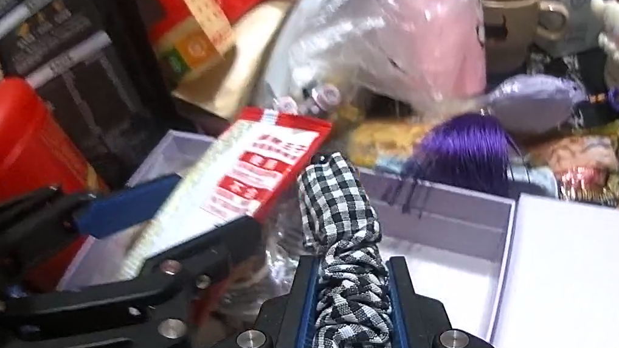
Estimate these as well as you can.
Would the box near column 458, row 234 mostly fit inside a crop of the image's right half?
yes
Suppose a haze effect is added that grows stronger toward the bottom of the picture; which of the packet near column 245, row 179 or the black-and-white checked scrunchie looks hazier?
the black-and-white checked scrunchie
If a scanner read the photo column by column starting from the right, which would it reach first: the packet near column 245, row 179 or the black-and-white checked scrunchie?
the black-and-white checked scrunchie
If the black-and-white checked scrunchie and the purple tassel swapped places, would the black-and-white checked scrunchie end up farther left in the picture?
no
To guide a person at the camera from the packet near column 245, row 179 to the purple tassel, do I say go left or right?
right
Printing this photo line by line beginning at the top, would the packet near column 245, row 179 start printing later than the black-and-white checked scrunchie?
no
